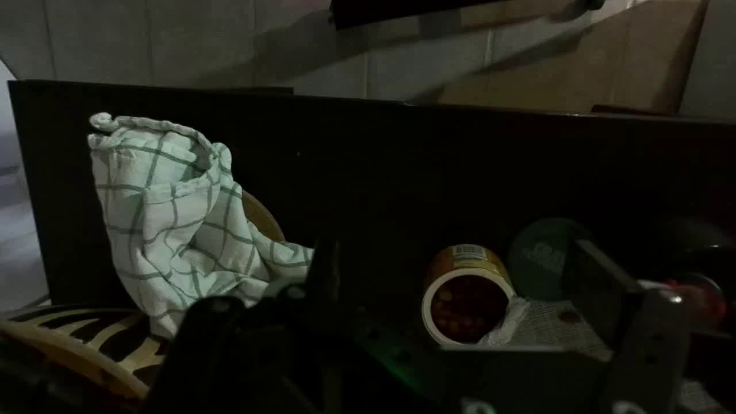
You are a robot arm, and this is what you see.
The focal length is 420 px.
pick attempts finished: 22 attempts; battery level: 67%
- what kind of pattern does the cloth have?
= it has a grid of thin dark greenish lines on a white background.
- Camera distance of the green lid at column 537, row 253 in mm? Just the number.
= 417
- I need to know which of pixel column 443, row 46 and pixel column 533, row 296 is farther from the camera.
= pixel column 443, row 46
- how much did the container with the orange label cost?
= can't tell from the photo.
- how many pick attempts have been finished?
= 22 attempts have been finished.
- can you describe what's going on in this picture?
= it's a dim view over a dark surface, with black gripper parts in the foreground. a checked cloth is bunched up on the left, and an open container lies on its side to the right with a round green lid near it. pale tiles show along the top.
